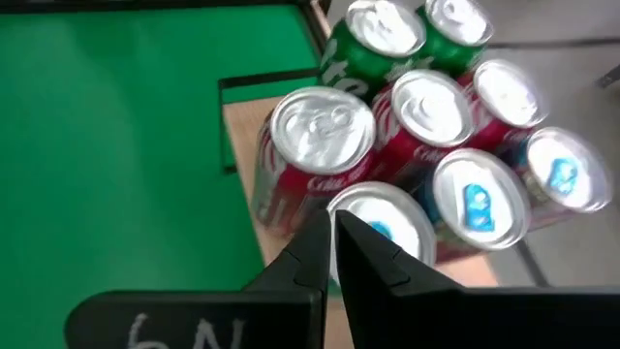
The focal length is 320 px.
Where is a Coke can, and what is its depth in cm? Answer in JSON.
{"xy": [420, 108], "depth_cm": 18.7}
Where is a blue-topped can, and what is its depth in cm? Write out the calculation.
Position in the image: (470, 197)
Endpoints: (454, 151), (490, 250)
Size in the image = sqrt((490 - 454)^2 + (250 - 151)^2) = 105 px
Real size ≈ 5.2 cm
Distance = focal length * real size / size in the image = 320 * 5.2 / 105 = 15.8 cm
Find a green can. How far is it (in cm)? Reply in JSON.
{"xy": [455, 18], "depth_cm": 22.7}
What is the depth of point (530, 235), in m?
1.53
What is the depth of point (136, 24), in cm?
50.1
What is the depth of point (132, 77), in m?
0.46
